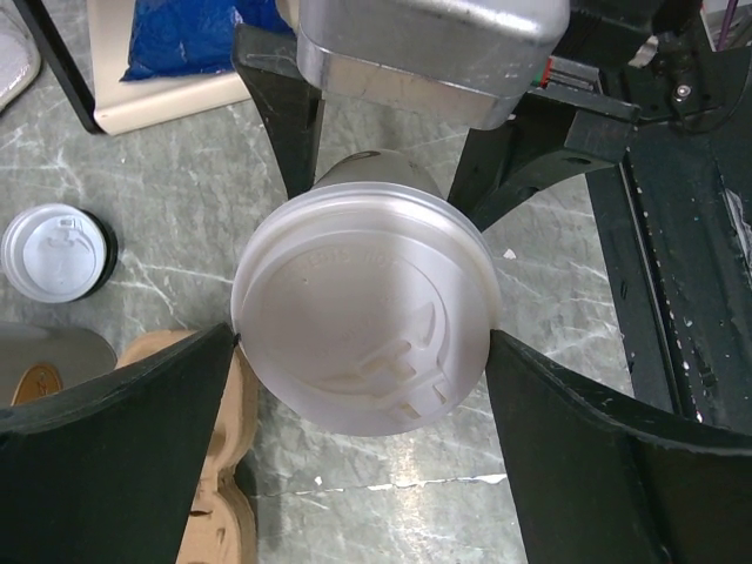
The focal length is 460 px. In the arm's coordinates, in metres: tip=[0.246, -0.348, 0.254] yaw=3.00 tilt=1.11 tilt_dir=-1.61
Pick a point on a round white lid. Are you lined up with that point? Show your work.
Round white lid: pixel (367, 310)
Spot straight below the gripper: (356, 339)
Error right in the picture ≈ 0.006 m
Error up in the picture ≈ 0.008 m
Picture right, in the arm's axes = (cos(yaw), sin(yaw)) = (cos(3.00), sin(3.00)) = (-0.990, 0.141)
Picture up, in the arm's axes = (-sin(yaw), cos(yaw)) = (-0.141, -0.990)
Move = error right × picture right + error up × picture up = 0.006 × (-0.990, 0.141) + 0.008 × (-0.141, -0.990) = (-0.007, -0.007) m
Target = tip + move = (0.246, -0.348) + (-0.007, -0.007) = (0.239, -0.355) m
Distance to move = √((-0.007)² + (-0.007)²) = 0.010 m
Lined up (within 0.02 m)? 0.010 < 0.02, so yes
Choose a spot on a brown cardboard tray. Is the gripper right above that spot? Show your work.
Brown cardboard tray: pixel (223, 447)
Spot straight below the gripper: (356, 339)
Error right in the picture ≈ -0.140 m
Error up in the picture ≈ -0.060 m
Picture right, in the arm's axes = (cos(yaw), sin(yaw)) = (cos(3.00), sin(3.00)) = (-0.990, 0.141)
Picture up, in the arm's axes = (-sin(yaw), cos(yaw)) = (-0.141, -0.990)
Move = error right × picture right + error up × picture up = -0.140 × (-0.990, 0.141) + (-0.060) × (-0.141, -0.990) = (0.147, 0.040) m
Target = tip + move = (0.246, -0.348) + (0.147, 0.040) = (0.393, -0.308) m
Distance to move = √(0.147² + 0.040²) = 0.152 m
Lined up (within 0.02 m)? 0.152 ≥ 0.02, so no
